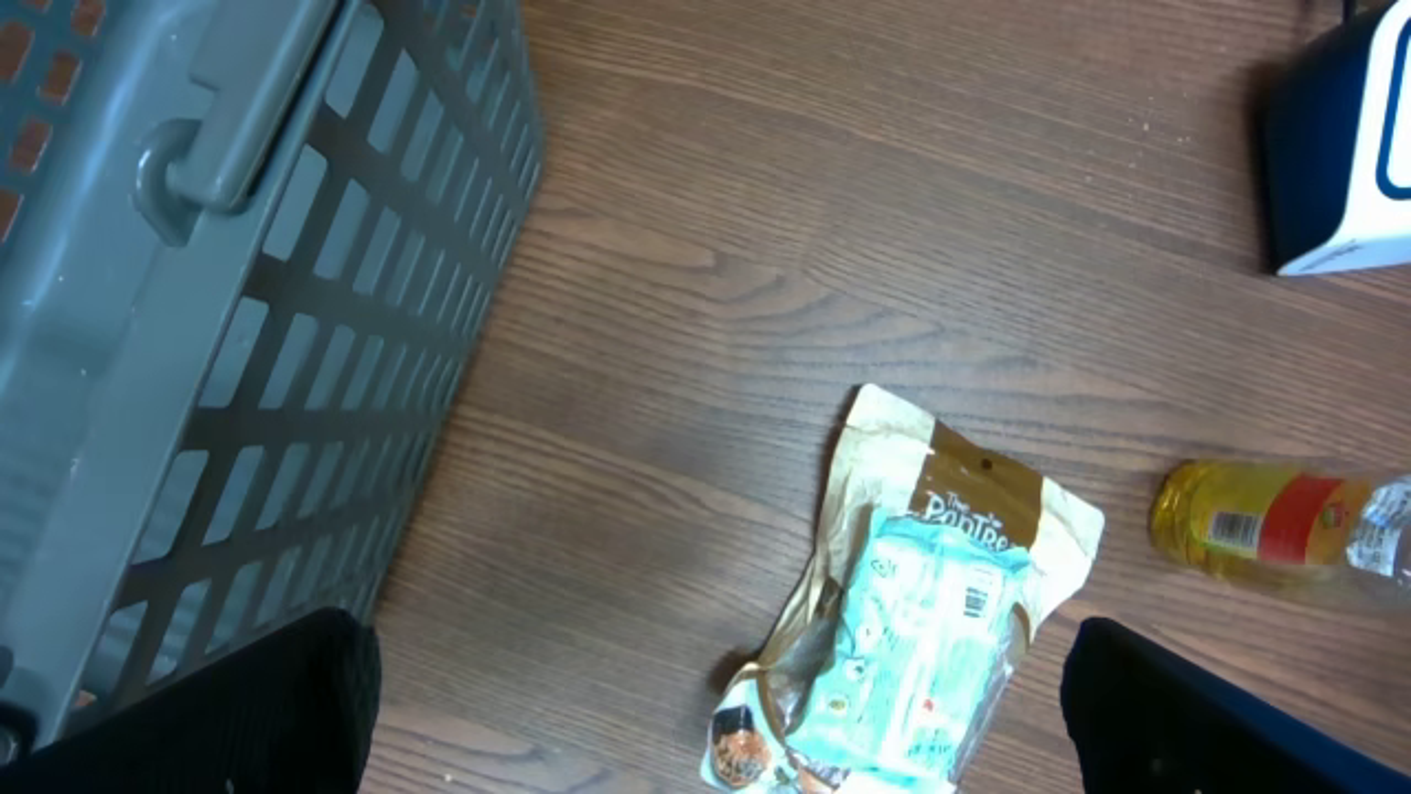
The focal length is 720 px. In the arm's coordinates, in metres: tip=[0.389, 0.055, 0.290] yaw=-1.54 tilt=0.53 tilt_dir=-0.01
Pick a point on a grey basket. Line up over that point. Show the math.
Grey basket: at (272, 153)
Where the gripper would land: (689, 500)
Offset right in the image ≈ -0.084 m
Offset up in the image ≈ 0.084 m
Image right, in the arm's axes = (cos(yaw), sin(yaw)) = (cos(-1.54), sin(-1.54)) = (0.031, -1.000)
Image up, in the arm's axes = (-sin(yaw), cos(yaw)) = (1.000, 0.031)
Move = offset right × image right + offset up × image up = -0.084 × (0.031, -1.000) + 0.084 × (1.000, 0.031) = (0.081, 0.087) m
New position = tip + move = (0.389, 0.055) + (0.081, 0.087) = (0.470, 0.142) m
Distance to move = √(0.081² + 0.087²) = 0.119 m
Already lined up (within 0.02 m)? 0.119 ≥ 0.02, so no
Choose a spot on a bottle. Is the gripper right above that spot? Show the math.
Bottle: at (1290, 530)
Where the gripper would land: (689, 500)
Offset right in the image ≈ 0.264 m
Offset up in the image ≈ -0.005 m
Image right, in the arm's axes = (cos(yaw), sin(yaw)) = (cos(-1.54), sin(-1.54)) = (0.031, -1.000)
Image up, in the arm's axes = (-sin(yaw), cos(yaw)) = (1.000, 0.031)
Move = offset right × image right + offset up × image up = 0.264 × (0.031, -1.000) + (-0.005) × (1.000, 0.031) = (0.003, -0.264) m
New position = tip + move = (0.389, 0.055) + (0.003, -0.264) = (0.392, -0.209) m
Distance to move = √(0.003² + (-0.264)²) = 0.264 m
Lined up (within 0.02 m)? 0.264 ≥ 0.02, so no
